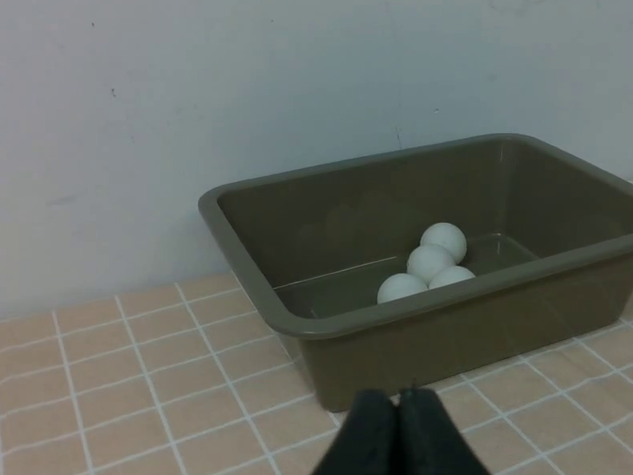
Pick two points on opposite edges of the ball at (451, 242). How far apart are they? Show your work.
Real size ≈ 3.7 cm
Endpoints: (427, 229), (466, 250)
Size in the image = √((466 - 427)² + (250 - 229)²) = 44 px
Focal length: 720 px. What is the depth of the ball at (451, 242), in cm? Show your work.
Depth = focal length · real size / size in the image = 720 · 3.7 / 44 = 60.5 cm
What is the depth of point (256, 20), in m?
0.555
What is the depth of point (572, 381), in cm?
48.9
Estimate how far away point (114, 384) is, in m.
0.498
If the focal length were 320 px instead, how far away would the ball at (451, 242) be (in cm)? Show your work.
Depth = focal length · real size / size in the image = 320 · 3.7 / 44 = 26.9 cm
